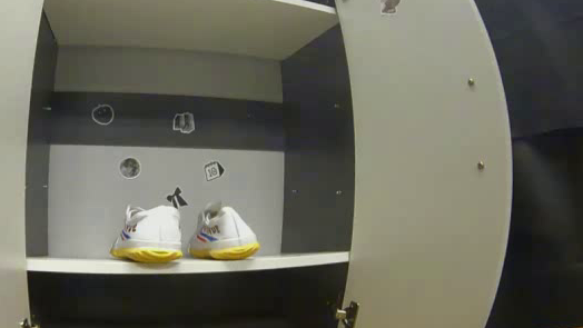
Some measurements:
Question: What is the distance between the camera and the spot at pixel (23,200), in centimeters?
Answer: 32.5 centimetres

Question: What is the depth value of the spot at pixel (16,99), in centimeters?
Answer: 28.8 centimetres

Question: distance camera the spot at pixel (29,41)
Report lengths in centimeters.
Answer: 31.7 centimetres

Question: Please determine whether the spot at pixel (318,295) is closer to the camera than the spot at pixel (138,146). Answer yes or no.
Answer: yes

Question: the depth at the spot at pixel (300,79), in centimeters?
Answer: 71.5 centimetres

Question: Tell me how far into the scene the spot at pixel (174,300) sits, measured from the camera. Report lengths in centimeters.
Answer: 62.3 centimetres

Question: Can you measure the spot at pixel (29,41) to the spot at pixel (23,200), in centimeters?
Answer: 22.7 centimetres

